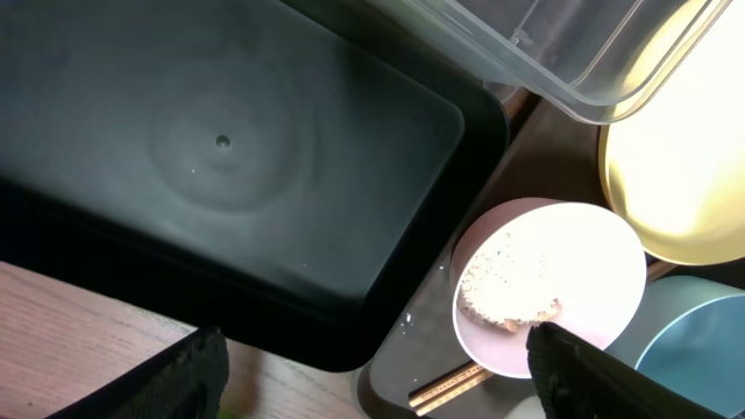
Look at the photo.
Relative to the TCP, is the whitish-pink bowl near (594, 262) off to the right? Write 1 for yes and 0 for no. -> 1
How far are you from the black tray near (221, 175)? Measure from the fingertips. [cm] Tell me briefly. -> Looks like 16.8 cm.
